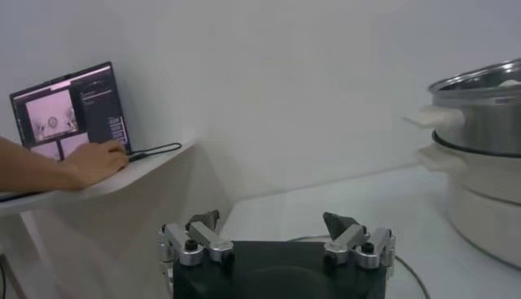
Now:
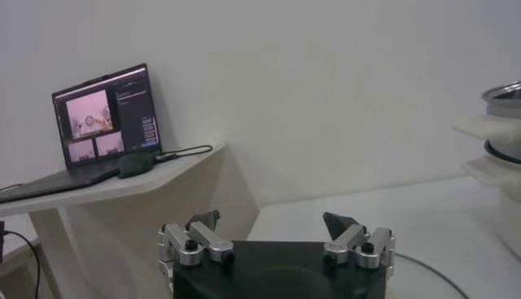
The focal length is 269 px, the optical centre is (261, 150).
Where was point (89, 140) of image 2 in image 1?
[54, 143]
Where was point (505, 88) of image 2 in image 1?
[449, 81]
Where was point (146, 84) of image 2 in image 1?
[112, 82]
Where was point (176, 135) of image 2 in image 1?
[146, 134]
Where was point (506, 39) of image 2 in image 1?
[454, 35]
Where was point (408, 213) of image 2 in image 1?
[372, 200]
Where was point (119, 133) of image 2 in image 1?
[85, 134]
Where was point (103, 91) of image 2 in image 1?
[66, 91]
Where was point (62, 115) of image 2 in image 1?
[22, 118]
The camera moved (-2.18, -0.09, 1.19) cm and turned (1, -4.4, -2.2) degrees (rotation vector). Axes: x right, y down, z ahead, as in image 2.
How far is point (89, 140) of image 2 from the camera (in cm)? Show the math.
In image 1: (54, 143)
Lens distortion: small
Corrected for the turn = (54, 143) rotated by (-1, 4.4, 2.2) degrees = (86, 141)
Disparity in x = 86 - 89 = -3 px, too small to triangulate
Estimated depth ≈ 79.6 cm
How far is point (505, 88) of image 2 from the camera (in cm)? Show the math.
In image 1: (449, 81)
Lens distortion: small
Corrected for the turn = (449, 81) rotated by (-1, 4.4, 2.2) degrees = (483, 90)
Disparity in x = 483 - 505 = -22 px
Pixels from centre = 483 - 261 = 222 px
Depth = (focal length × move right - pixels from centre × move ahead) / disparity = (269 × (-2.18) - 222 × 1.19) / (-22) = (-586.42 - 264.18) / (-22) = -850.6 / (-22) = 38.7 cm
